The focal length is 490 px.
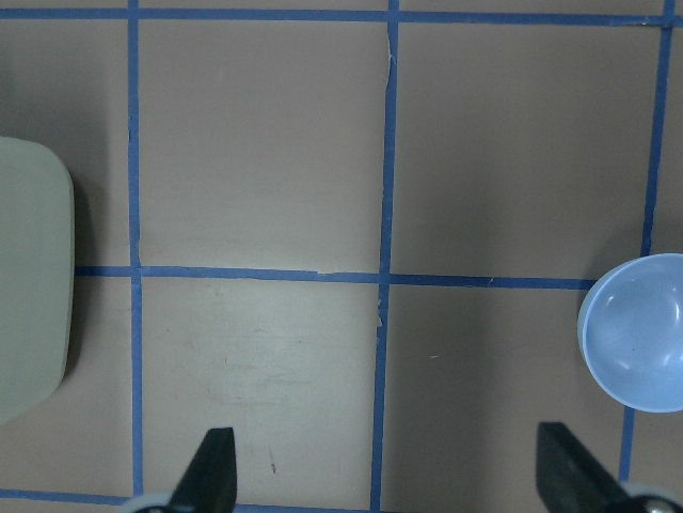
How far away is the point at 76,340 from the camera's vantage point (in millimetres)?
493

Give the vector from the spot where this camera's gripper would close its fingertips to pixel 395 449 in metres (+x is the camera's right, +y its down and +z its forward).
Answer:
(0.038, 0.131, 0.330)

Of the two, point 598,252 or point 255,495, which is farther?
point 255,495

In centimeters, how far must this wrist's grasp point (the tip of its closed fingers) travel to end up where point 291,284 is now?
32.5

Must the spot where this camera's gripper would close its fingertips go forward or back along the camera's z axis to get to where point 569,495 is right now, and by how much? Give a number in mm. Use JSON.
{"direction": "back", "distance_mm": 38}

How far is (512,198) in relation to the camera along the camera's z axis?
1.513 ft

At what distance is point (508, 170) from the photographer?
459 mm

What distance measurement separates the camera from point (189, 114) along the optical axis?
0.466m

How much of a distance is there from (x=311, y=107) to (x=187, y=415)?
0.325 metres

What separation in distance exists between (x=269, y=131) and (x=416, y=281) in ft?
0.650

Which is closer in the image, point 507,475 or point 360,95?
point 360,95

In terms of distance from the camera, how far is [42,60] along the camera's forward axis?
467 mm

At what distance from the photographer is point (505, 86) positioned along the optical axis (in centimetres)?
45.1

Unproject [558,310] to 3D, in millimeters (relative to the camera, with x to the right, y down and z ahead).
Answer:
(204, 49, 470)

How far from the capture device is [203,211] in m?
0.475

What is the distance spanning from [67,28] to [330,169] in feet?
0.917

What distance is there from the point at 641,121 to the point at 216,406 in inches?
19.08

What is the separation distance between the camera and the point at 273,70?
1.505ft

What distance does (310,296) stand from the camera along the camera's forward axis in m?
0.478

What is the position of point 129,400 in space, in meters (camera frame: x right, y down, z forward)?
(-0.215, 0.142, 0.497)

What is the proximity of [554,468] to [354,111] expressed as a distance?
15.05 inches

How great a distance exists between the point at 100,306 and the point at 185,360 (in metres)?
0.099

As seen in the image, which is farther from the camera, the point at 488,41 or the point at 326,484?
the point at 326,484

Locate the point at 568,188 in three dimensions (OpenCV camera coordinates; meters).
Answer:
(0.207, -0.065, 0.458)

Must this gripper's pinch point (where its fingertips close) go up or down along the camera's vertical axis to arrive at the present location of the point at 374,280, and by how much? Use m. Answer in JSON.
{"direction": "up", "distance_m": 0.036}
